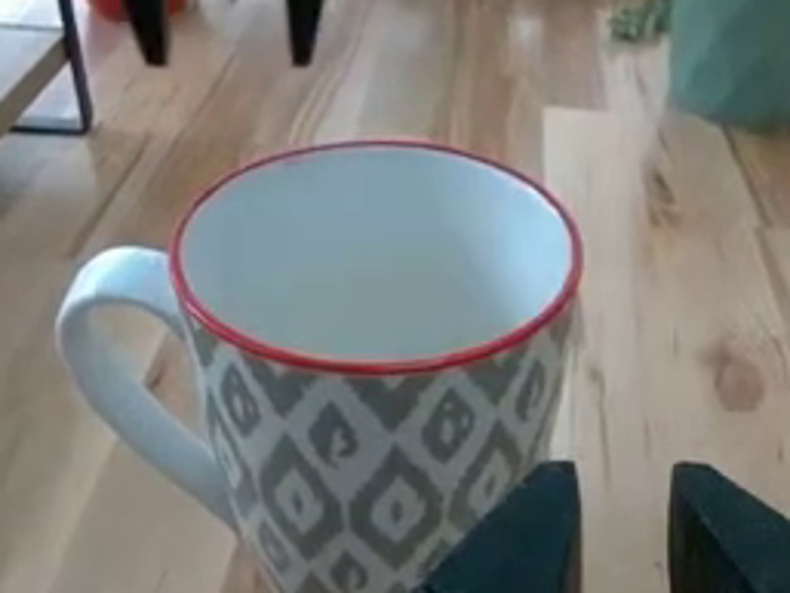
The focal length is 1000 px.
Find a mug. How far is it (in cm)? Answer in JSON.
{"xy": [373, 376], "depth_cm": 17.5}
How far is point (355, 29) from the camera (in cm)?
55.3
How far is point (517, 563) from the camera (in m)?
0.079
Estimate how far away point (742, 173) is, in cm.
45.8
